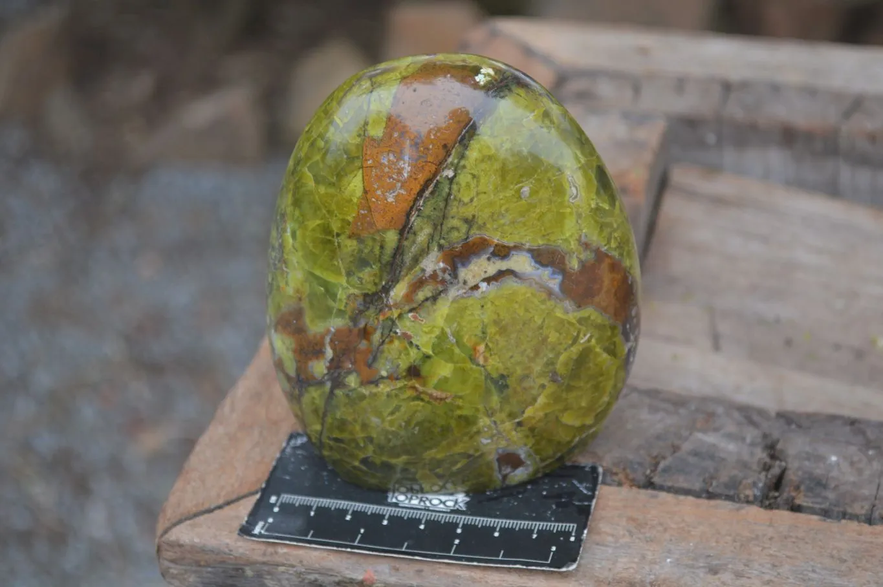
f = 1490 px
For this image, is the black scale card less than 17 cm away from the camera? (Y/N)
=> N
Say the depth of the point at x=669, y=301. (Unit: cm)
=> 50.3 cm
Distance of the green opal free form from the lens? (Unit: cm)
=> 37.4 cm
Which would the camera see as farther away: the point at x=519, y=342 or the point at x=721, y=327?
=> the point at x=721, y=327
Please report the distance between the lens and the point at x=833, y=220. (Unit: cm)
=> 54.8 cm
